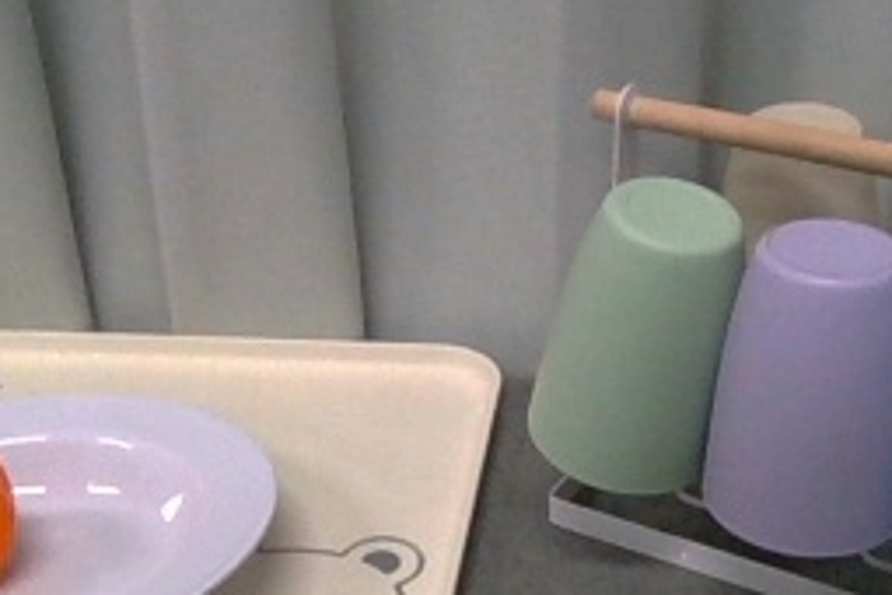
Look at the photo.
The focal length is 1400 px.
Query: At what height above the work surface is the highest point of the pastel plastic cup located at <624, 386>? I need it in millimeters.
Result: 162 mm
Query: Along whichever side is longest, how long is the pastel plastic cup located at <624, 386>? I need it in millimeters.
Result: 121 mm
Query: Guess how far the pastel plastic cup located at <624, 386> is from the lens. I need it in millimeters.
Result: 526 mm
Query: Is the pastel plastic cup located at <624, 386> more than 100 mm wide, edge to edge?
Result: No
